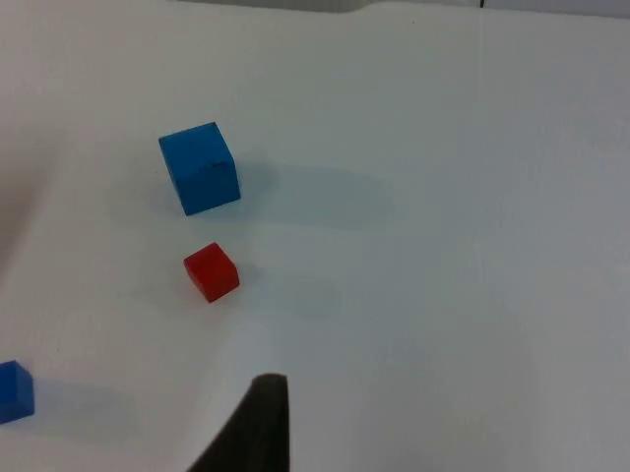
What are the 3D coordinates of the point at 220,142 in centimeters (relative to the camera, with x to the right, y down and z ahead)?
(-7.4, -8.9, 47.9)

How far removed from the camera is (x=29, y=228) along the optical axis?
1.629ft

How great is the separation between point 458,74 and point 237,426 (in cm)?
56.7

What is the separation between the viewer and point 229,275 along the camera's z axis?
0.446 metres

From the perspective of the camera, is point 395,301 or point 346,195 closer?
point 395,301

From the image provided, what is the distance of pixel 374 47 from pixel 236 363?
0.370 metres

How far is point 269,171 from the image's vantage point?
53.0 cm

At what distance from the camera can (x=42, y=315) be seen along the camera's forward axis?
1.482ft

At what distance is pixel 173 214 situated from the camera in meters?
0.504

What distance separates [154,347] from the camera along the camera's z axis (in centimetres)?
43.6

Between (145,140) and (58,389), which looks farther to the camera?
(145,140)

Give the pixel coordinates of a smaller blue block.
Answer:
[14,391]

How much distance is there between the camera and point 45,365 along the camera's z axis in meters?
0.429

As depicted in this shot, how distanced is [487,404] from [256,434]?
1.157 ft

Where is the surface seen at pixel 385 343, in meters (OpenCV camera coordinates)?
(0.052, 0.066, 0.436)

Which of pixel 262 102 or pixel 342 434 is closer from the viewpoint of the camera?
pixel 342 434

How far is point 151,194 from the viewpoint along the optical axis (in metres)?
0.516

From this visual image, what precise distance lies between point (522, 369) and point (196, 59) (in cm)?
42.9
